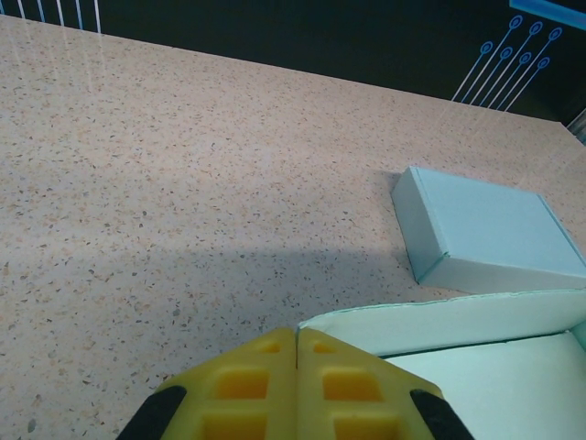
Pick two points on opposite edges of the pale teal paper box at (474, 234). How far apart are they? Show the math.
Actual size ~ 15.9 cm
Opposite edges: (399, 222), (579, 252)
Size in the image = sqrt((579 - 399)**2 + (252 - 222)**2) = 182 px
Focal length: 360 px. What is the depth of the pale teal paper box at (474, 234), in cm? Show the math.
Distance = focal length * actual size / size in the image = 360 * 15.9 / 182 = 31.5 cm
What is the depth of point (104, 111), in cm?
32.5
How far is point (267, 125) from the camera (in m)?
0.382
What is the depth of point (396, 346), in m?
0.148
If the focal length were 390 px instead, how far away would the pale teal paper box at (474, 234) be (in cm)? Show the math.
Distance = focal length * actual size / size in the image = 390 * 15.9 / 182 = 34.1 cm
